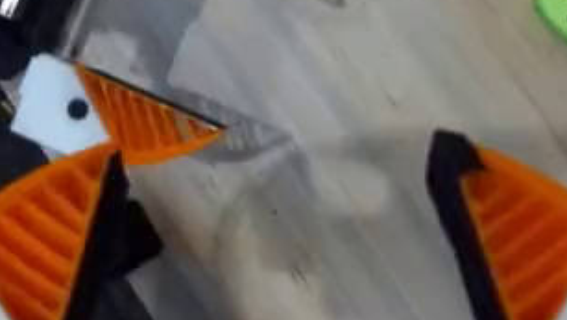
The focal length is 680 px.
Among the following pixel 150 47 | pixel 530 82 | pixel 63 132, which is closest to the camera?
pixel 63 132

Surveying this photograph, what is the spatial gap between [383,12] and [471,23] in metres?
0.060

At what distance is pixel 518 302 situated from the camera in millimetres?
134

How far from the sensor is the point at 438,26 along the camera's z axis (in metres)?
0.464

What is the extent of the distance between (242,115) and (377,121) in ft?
0.317

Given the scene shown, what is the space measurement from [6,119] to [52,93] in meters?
1.253

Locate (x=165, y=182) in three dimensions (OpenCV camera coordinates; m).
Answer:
(-0.088, 0.016, 0.501)

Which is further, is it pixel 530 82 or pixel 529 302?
pixel 530 82

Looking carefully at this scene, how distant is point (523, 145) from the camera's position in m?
0.462

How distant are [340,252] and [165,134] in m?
0.211

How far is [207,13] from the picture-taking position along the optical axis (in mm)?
487

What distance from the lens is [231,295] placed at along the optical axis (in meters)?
0.500

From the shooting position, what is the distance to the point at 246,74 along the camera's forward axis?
1.595ft

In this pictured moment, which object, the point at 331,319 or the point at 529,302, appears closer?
the point at 529,302

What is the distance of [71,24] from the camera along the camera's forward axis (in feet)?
1.070

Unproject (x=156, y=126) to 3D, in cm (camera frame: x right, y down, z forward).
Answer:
(-6.0, -1.6, 31.5)

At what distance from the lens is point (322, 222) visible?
486 millimetres

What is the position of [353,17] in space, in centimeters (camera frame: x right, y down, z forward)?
(4.9, -10.0, 47.2)

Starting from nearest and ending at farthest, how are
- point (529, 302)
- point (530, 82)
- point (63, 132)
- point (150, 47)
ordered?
1. point (529, 302)
2. point (63, 132)
3. point (530, 82)
4. point (150, 47)

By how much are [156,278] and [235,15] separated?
20.3 centimetres

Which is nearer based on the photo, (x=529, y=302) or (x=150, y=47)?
(x=529, y=302)

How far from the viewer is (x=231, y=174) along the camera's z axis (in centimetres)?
49.3

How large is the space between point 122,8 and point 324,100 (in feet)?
0.541
